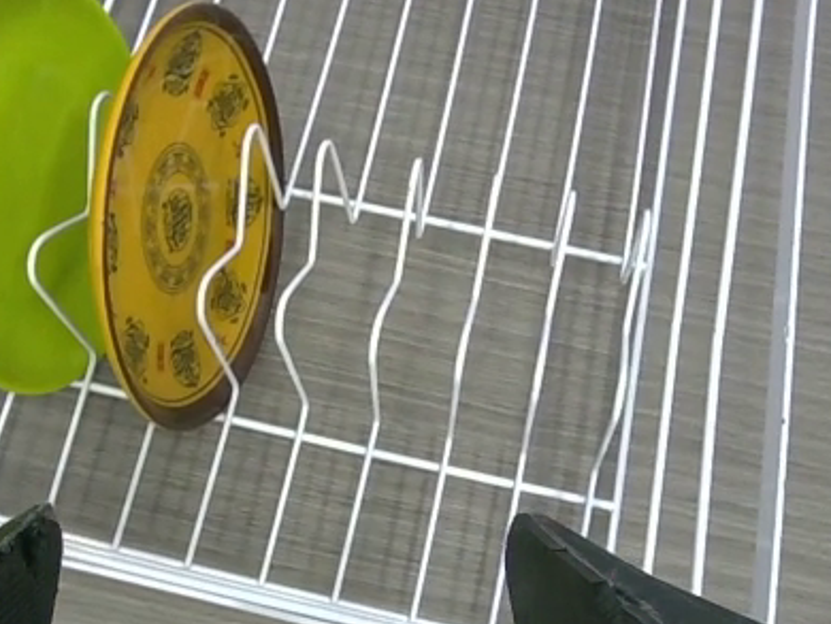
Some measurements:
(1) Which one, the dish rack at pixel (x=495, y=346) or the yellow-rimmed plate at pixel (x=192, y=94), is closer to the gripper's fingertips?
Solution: yellow-rimmed plate
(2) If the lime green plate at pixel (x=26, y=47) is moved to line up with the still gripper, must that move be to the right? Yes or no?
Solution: Yes.
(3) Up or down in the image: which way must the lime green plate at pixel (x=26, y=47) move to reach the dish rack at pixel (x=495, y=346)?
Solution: down
